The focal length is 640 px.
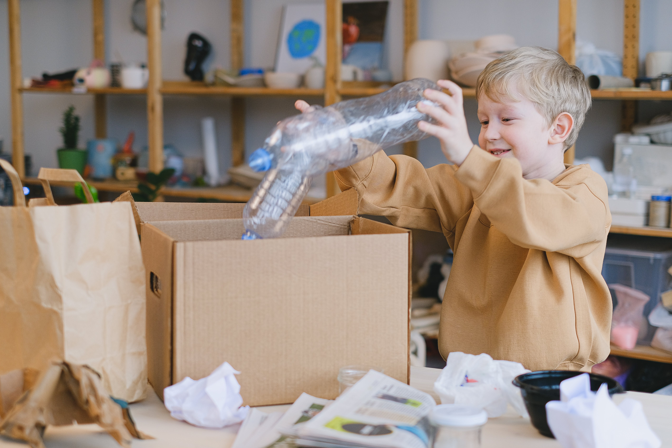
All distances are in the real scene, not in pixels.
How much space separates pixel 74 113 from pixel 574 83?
310cm

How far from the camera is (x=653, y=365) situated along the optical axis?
2.20 meters

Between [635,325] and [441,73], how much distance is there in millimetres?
1121

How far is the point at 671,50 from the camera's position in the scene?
2.34m

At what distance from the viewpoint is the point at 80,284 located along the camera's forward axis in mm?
717

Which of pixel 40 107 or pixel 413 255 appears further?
pixel 40 107

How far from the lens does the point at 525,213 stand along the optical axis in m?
0.86

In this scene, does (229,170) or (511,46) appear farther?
(229,170)

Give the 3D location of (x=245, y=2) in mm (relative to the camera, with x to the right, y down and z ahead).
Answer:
(-437, -1070, 3120)

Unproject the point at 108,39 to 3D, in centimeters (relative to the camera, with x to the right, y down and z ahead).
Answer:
(-122, -99, 346)

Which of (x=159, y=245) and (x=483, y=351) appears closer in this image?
(x=159, y=245)

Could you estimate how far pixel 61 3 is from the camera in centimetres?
352

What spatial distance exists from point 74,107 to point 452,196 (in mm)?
2926

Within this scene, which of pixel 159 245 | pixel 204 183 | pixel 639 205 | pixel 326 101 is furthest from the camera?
pixel 204 183

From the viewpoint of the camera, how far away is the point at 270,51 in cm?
308

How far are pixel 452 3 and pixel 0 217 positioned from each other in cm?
235

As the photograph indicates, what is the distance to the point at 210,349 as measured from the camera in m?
0.75

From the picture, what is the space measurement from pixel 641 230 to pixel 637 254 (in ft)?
0.30

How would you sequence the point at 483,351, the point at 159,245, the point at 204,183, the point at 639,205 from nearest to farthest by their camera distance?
the point at 159,245
the point at 483,351
the point at 639,205
the point at 204,183

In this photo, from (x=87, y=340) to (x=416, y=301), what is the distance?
189cm

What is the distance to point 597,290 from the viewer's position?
1047 millimetres

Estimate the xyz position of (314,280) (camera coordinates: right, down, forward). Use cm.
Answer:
(-3, 7, 77)

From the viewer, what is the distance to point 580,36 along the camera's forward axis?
2.46m
